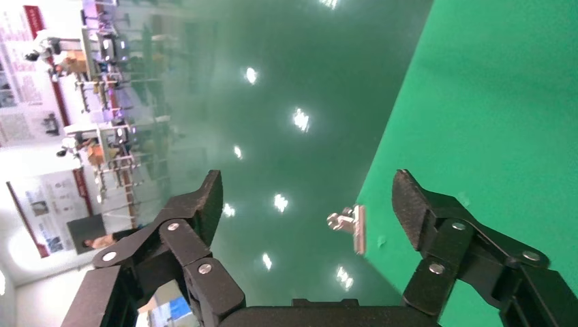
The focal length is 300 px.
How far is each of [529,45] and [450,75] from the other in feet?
0.203

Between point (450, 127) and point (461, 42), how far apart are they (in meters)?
0.078

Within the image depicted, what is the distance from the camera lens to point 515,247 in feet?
0.330

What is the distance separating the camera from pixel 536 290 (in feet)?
0.280

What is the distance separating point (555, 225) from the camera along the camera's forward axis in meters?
0.242

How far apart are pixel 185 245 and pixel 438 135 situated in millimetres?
282

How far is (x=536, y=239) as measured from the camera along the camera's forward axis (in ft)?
0.834

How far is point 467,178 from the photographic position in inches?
11.37

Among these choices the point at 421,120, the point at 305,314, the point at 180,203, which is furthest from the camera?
the point at 421,120

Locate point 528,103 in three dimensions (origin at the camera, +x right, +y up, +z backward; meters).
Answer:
(0.194, 0.051, -0.238)

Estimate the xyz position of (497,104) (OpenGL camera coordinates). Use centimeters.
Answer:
(18.0, 5.5, -25.6)

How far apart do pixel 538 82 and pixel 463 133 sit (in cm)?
6.8

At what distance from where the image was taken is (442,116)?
0.970 feet

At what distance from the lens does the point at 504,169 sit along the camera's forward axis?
26.2cm

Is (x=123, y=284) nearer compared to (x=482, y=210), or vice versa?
(x=123, y=284)

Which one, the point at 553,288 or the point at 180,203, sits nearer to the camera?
the point at 553,288

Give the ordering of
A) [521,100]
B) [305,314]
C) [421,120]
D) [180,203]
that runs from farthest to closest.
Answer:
[421,120] > [521,100] > [180,203] > [305,314]

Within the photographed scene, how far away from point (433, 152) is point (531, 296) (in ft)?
0.799

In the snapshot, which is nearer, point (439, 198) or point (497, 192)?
point (439, 198)

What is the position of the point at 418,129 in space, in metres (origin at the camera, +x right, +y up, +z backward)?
(0.138, 0.040, -0.317)

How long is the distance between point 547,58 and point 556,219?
128 millimetres

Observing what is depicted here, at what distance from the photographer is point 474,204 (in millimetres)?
289

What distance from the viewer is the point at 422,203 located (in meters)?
0.130
